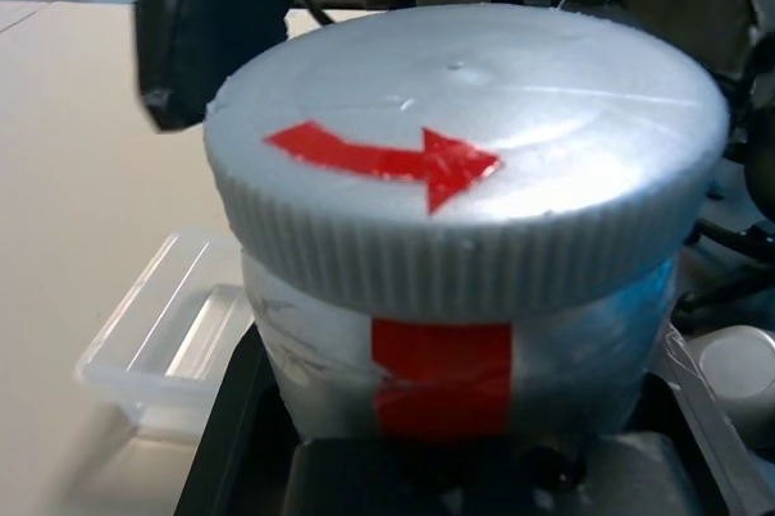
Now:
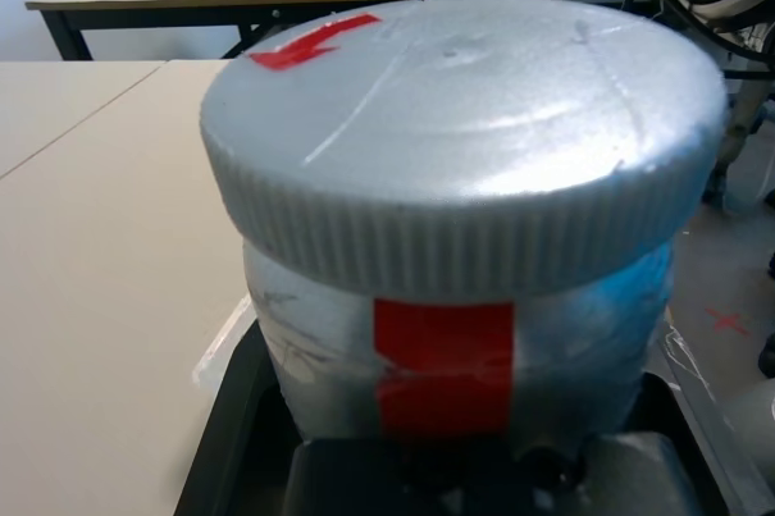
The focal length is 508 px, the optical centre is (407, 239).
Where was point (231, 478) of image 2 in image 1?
on the gripper
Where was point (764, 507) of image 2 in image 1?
on the gripper
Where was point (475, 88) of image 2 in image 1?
moved
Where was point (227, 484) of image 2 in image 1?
on the gripper
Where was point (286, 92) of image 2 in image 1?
moved
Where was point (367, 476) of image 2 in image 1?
on the gripper
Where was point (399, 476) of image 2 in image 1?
on the gripper
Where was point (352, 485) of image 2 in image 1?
on the gripper
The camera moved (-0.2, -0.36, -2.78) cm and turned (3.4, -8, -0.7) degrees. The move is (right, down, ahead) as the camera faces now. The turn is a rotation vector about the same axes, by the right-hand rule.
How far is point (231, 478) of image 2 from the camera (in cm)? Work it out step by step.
Same point in image 1: it moves with the camera, so can't triangulate
Depth ≈ 7.3 cm
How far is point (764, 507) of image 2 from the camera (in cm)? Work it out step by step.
Same point in image 1: it moves with the camera, so can't triangulate
Depth ≈ 6.5 cm
